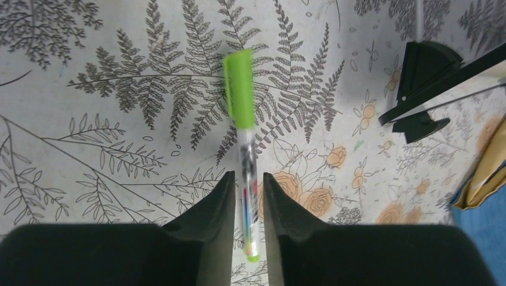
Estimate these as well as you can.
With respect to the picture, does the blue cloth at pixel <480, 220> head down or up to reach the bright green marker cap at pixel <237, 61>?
up

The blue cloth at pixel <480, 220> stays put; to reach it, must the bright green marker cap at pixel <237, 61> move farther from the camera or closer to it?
farther

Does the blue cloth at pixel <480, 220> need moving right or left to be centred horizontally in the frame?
left

